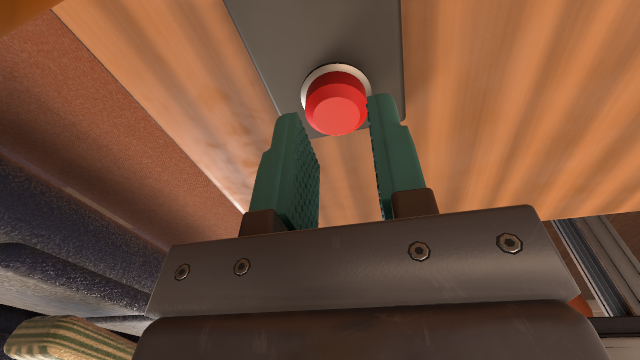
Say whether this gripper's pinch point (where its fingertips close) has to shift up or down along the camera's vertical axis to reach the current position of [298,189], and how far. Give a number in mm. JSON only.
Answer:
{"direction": "down", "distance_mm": 24}

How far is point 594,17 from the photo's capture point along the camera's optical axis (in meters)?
0.176

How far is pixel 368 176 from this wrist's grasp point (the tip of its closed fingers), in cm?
18.2

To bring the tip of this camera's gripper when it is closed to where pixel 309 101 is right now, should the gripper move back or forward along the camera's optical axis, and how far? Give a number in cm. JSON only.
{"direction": "forward", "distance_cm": 5.4}

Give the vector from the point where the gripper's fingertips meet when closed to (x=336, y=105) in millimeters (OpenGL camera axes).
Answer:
(1, 28, -51)

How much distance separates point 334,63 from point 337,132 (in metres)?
0.046

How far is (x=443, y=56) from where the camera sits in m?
0.198

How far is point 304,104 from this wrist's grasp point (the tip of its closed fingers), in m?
0.088

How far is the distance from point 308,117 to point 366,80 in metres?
0.048

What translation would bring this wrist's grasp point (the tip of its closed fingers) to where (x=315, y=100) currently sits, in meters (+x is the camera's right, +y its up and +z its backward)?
(-0.013, 0.032, -0.051)

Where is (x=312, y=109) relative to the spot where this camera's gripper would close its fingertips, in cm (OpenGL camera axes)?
(-1.5, 2.7, -5.5)

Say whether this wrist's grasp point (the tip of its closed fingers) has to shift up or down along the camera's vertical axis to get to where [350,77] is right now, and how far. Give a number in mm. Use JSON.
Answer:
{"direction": "up", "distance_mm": 47}

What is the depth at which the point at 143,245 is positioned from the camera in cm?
145.1

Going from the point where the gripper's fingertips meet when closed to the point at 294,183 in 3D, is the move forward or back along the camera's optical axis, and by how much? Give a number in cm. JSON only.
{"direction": "back", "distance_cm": 3.1}

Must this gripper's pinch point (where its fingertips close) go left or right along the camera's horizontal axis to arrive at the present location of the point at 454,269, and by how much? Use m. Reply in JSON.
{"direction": "right", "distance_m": 0.018}

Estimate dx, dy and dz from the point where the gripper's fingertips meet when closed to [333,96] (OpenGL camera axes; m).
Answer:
(-0.001, 0.033, -0.046)

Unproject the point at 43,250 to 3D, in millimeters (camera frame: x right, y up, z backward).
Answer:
(-1088, -277, -1076)

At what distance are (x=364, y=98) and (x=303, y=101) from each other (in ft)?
0.157

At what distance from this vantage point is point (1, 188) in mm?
938

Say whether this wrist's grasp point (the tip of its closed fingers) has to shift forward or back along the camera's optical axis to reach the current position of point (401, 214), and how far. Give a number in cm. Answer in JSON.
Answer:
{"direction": "back", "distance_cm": 5.7}
